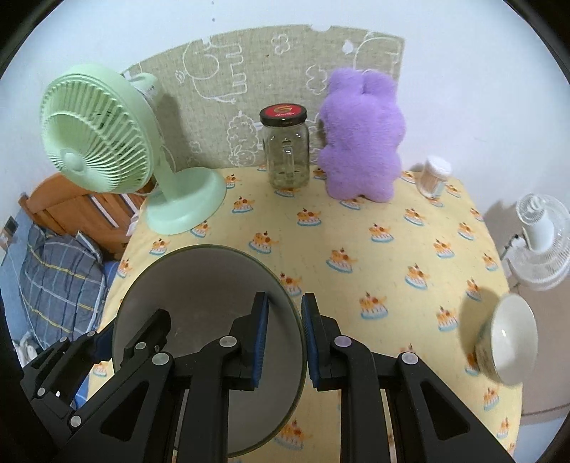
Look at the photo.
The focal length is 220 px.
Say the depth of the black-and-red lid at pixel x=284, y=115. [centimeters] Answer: 27.6cm
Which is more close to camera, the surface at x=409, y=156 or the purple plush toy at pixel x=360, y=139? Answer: the purple plush toy at pixel x=360, y=139
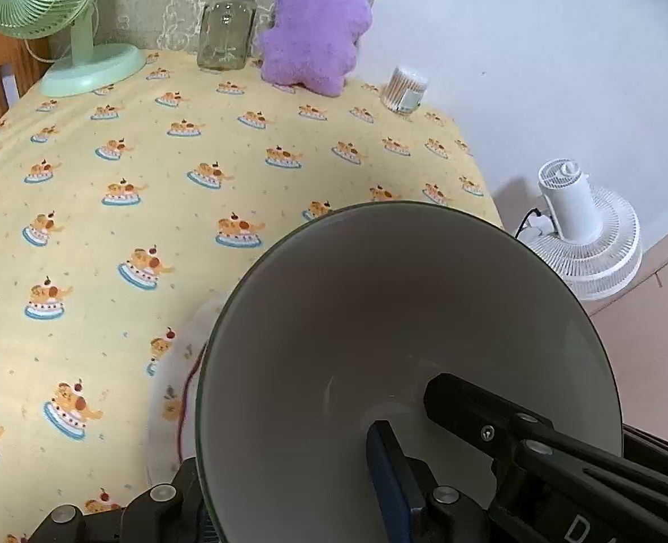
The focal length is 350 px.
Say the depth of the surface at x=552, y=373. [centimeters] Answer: 10.5cm
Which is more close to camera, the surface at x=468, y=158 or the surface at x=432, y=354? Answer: the surface at x=432, y=354
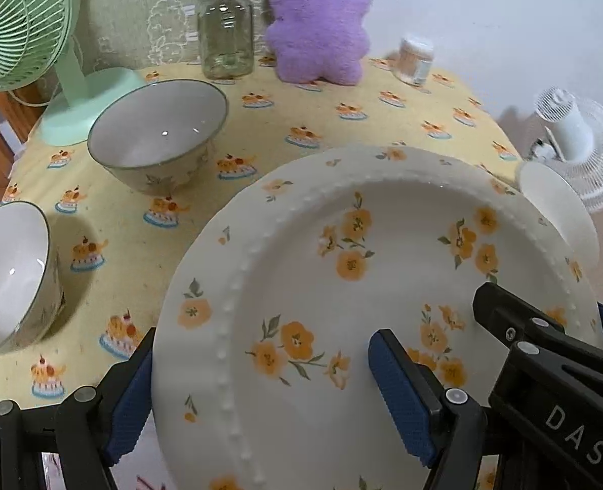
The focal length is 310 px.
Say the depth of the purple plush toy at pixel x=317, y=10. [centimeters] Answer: 30.3cm
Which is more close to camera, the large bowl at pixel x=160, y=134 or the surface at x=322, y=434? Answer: the surface at x=322, y=434
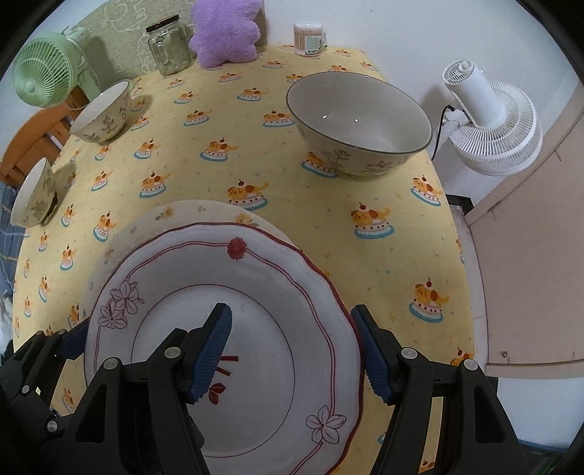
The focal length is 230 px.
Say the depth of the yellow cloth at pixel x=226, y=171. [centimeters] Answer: 21.1cm
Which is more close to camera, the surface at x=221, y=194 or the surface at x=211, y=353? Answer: the surface at x=211, y=353
